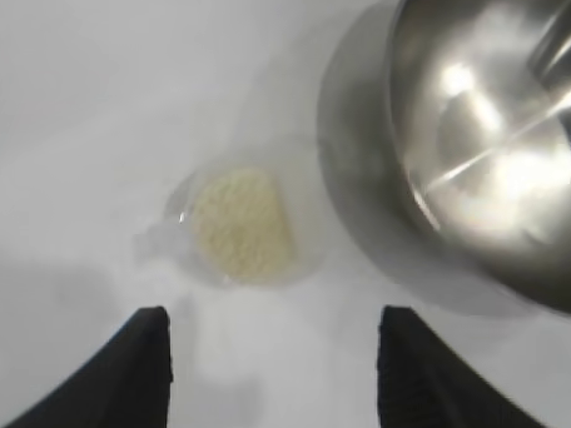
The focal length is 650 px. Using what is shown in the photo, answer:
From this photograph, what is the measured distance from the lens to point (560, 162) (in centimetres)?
39.8

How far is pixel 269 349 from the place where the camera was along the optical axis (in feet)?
1.140

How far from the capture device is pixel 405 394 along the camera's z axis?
0.338 feet

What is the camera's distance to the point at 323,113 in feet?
1.238

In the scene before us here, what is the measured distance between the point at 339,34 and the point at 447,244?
0.160 metres

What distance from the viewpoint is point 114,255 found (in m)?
0.339

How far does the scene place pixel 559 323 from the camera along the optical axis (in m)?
0.385

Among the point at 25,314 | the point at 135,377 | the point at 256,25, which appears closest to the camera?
the point at 135,377

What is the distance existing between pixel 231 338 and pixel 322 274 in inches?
2.45

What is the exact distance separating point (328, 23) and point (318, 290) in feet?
0.532

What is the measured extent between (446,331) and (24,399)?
229mm

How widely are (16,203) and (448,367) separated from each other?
28.8 centimetres

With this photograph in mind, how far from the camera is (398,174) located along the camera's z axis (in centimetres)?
31.7

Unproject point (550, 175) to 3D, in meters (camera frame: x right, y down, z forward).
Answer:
(0.163, -0.024, 0.396)

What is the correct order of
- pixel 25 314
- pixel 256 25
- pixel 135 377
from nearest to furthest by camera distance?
1. pixel 135 377
2. pixel 25 314
3. pixel 256 25

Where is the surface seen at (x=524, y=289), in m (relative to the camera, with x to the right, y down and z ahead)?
(0.129, 0.041, 0.350)

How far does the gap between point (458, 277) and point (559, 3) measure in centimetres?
17.6

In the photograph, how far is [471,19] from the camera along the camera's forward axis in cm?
38.8

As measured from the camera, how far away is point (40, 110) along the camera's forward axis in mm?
343

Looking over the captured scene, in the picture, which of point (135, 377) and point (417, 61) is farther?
point (417, 61)

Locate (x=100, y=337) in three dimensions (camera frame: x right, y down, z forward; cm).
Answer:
(-9.5, 6.4, 33.1)

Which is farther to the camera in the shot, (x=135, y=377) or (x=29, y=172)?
(x=29, y=172)

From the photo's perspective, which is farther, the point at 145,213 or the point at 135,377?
the point at 145,213
